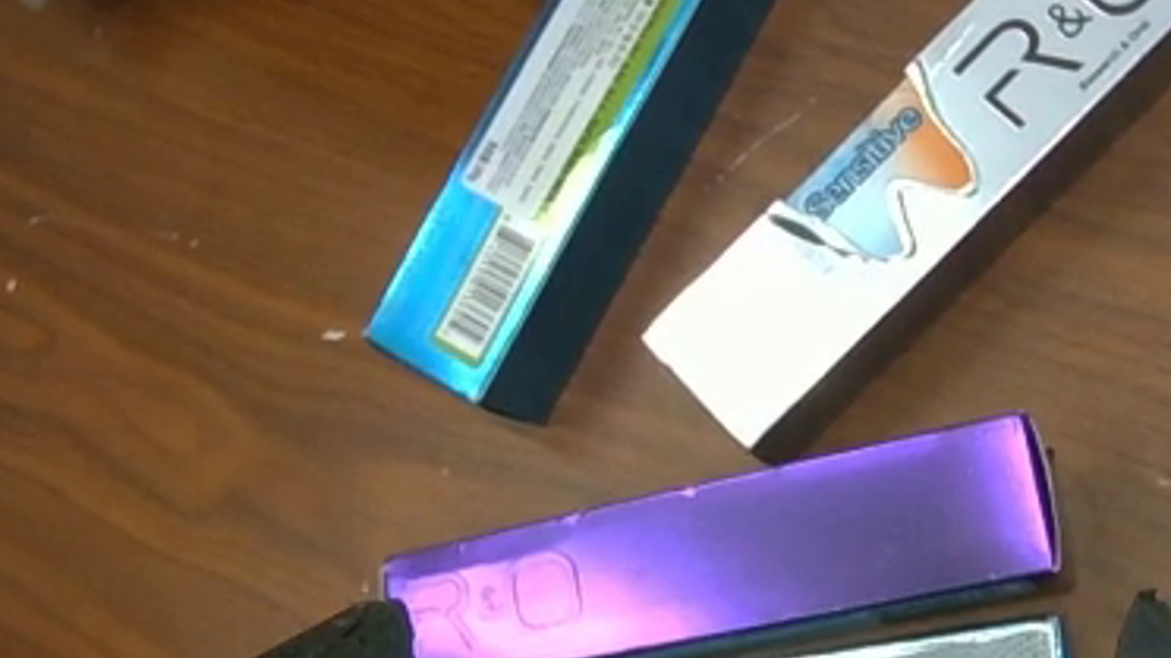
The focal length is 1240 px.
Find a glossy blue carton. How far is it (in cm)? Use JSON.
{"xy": [530, 240], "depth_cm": 36.2}
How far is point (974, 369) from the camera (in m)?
0.359
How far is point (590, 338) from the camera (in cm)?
39.6
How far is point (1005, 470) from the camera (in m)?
0.303
